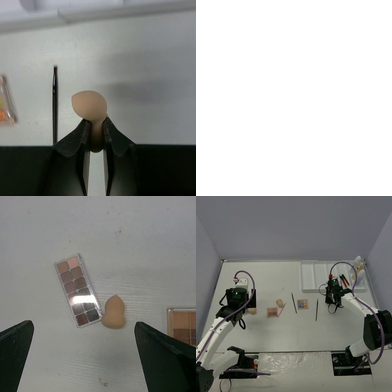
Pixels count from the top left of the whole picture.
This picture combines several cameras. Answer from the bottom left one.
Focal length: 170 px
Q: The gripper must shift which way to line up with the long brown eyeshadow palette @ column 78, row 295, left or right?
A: left
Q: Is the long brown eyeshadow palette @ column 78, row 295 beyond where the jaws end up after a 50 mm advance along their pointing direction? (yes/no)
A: yes
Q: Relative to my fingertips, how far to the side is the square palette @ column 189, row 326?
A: 6.5 in right
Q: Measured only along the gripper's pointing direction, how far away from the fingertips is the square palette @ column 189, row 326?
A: roughly 2.6 in
